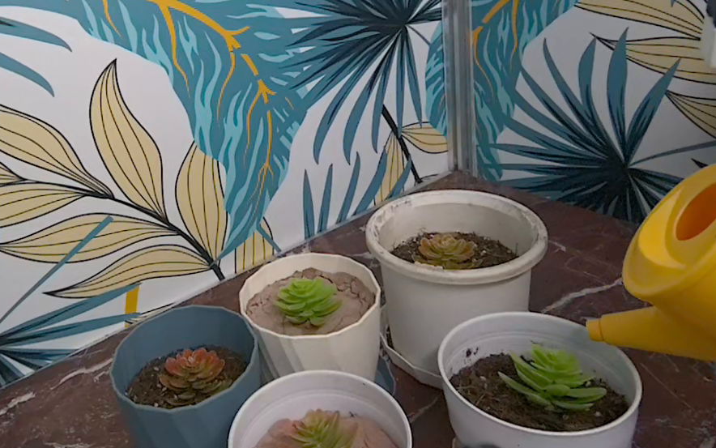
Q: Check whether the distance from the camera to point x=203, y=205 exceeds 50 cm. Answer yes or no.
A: yes
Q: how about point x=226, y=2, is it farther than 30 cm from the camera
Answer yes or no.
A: yes
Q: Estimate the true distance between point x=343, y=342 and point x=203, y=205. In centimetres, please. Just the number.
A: 37.6
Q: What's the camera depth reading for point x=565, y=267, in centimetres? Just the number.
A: 82.3
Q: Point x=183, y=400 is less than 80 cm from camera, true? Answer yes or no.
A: yes
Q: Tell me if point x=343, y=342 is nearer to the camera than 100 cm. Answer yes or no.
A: yes
